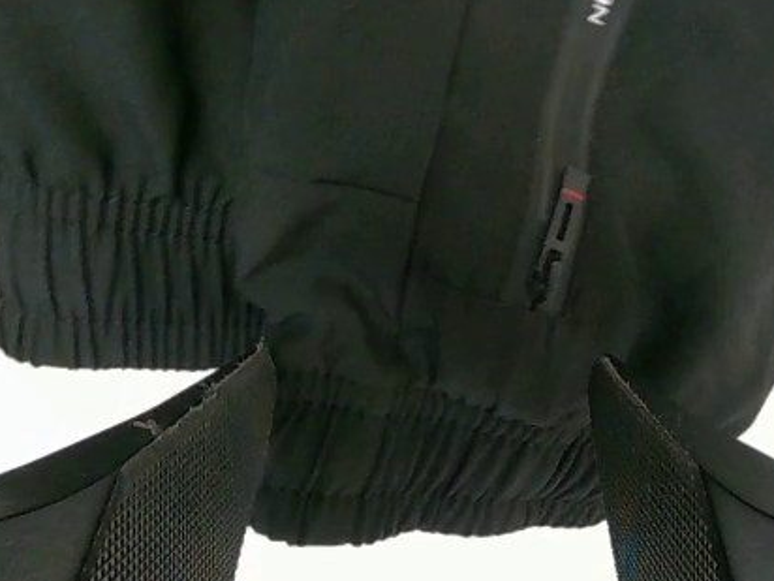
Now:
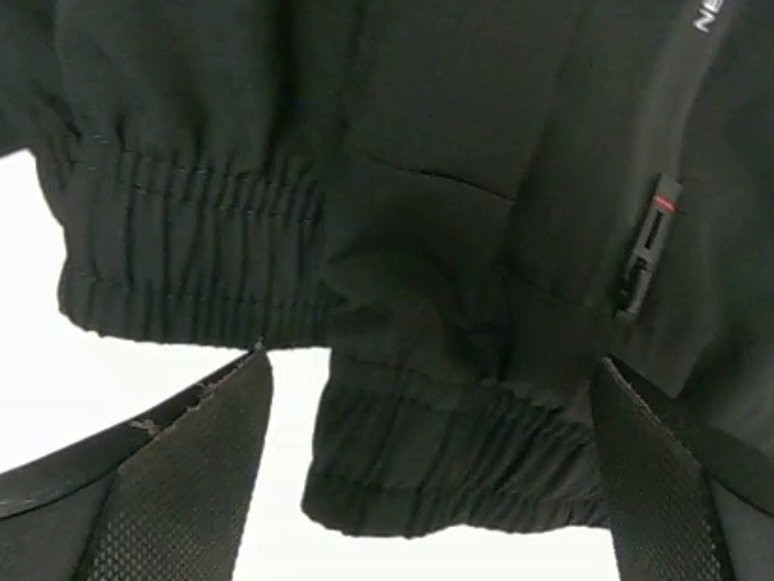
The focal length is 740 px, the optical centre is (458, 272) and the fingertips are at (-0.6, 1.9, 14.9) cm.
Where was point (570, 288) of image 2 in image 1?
[485, 285]
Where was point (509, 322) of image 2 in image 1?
[434, 323]
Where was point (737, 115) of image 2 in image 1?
[643, 102]
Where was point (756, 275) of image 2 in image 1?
[681, 258]
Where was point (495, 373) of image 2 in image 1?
[426, 375]
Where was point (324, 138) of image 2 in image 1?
[230, 159]
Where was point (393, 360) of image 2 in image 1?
[321, 368]
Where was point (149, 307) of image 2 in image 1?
[78, 334]
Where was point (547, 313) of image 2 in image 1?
[466, 311]
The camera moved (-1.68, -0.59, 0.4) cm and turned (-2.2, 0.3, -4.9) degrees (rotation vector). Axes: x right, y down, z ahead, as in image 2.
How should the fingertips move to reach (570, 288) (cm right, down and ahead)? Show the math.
Same point in image 1: (485, 285)
Lens distortion: small
Corrected for the turn = (485, 285) rotated by (2.2, -0.3, 4.9) degrees = (481, 259)
Parallax in x = 481 - 570 = -89 px
Pixels from centre = 481 - 458 = 23 px
Depth = (focal length * move right - pixels from centre * move ahead) / parallax = (740 * (-1.68) - 23 * 0.4) / (-89) = (-1243.2 - 9.2) / (-89) = -1252.4 / (-89) = 14.1 cm
Right of the camera = (x - centre x) * depth / focal length = (570 - 458) * 14.1 / 740 = 2.1 cm
Down from the camera = (y - centre y) * depth / focal length = (288 - 272) * 14.1 / 740 = 0.3 cm
Offset = (right, down, depth) - fingertips = (2.1, 0.3, 14.1) - (-0.6, 1.9, 14.9) = (2.7, -1.6, -0.8) cm
Would closing now pinch that exact spot? maybe
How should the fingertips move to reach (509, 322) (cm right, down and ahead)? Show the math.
Same point in image 1: (434, 323)
Lens distortion: small
Corrected for the turn = (434, 323) rotated by (2.2, -0.3, 4.9) degrees = (427, 292)
Parallax in x = 427 - 509 = -82 px
Pixels from centre = 427 - 458 = -31 px
Depth = (focal length * move right - pixels from centre * move ahead) / parallax = (740 * (-1.68) - (-31) * 0.4) / (-82) = (-1243.2 - (-12.4)) / (-82) = -1230.8 / (-82) = 15.0 cm
Right of the camera = (x - centre x) * depth / focal length = (509 - 458) * 15.0 / 740 = 1.0 cm
Down from the camera = (y - centre y) * depth / focal length = (322 - 272) * 15.0 / 740 = 1.0 cm
Offset = (right, down, depth) - fingertips = (1.0, 1.0, 15.0) - (-0.6, 1.9, 14.9) = (1.6, -0.9, 0.1) cm
Would closing now pinch that exact spot? maybe
